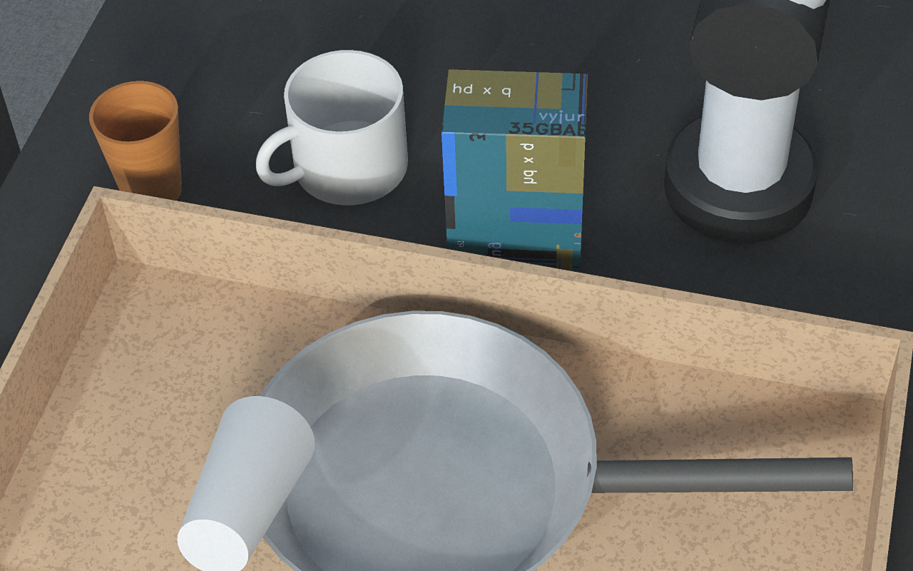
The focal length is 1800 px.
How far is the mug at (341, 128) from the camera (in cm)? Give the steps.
Physical size ≈ 12.0 cm
Edges: (320, 199), (365, 52)
Size in pixels = √((365 - 320)² + (199 - 52)²) = 154 px
Distance from the camera = focal length × physical size / size in pixels = 1800 × 12.0 / 154 = 140.3 cm
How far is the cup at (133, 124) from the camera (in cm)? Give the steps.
Physical size ≈ 8.6 cm
Edges: (132, 82), (137, 193)
Size in pixels = √((137 - 132)² + (193 - 82)²) = 111 px
Distance from the camera = focal length × physical size / size in pixels = 1800 × 8.6 / 111 = 139.5 cm
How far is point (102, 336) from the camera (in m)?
1.33
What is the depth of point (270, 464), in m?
1.13
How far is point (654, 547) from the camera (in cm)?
120.7
